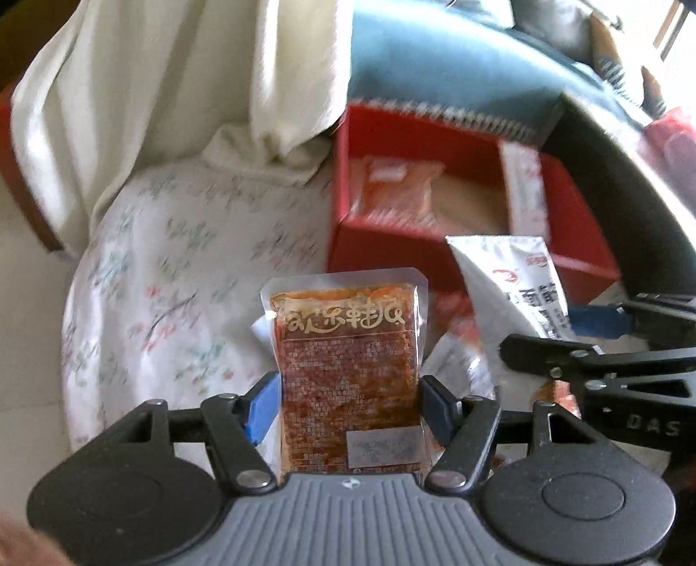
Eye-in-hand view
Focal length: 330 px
Operator: Where in the image can you see the floral cloth?
Robot: (169, 283)
